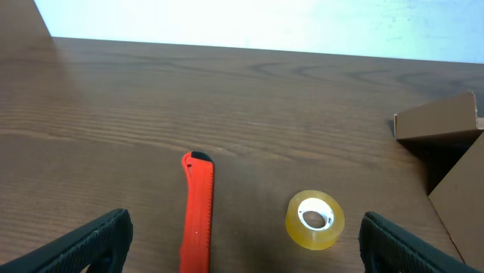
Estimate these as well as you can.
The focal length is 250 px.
Which side of the red box cutter at [197, 163] is its far side from the gripper, right or left, as the camera sees it? -> Left
Is it wrong to say that the yellow tape roll at [313, 238] sits left of the red box cutter at [197, 163] from the camera's point of view? -> Yes
